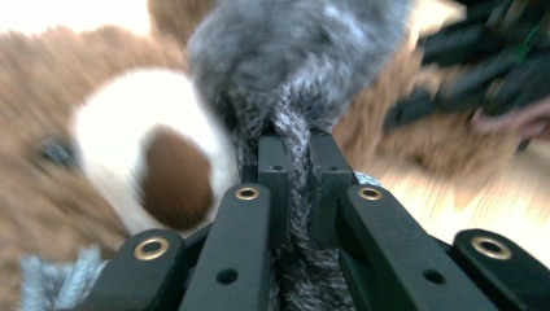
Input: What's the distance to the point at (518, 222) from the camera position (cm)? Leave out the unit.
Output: 22
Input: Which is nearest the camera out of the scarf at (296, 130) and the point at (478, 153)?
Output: scarf at (296, 130)
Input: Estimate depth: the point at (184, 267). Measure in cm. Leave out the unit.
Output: 6
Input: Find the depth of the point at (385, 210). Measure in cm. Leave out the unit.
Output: 7
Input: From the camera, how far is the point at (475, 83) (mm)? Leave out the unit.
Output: 176
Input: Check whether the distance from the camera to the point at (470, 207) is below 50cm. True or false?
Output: True.
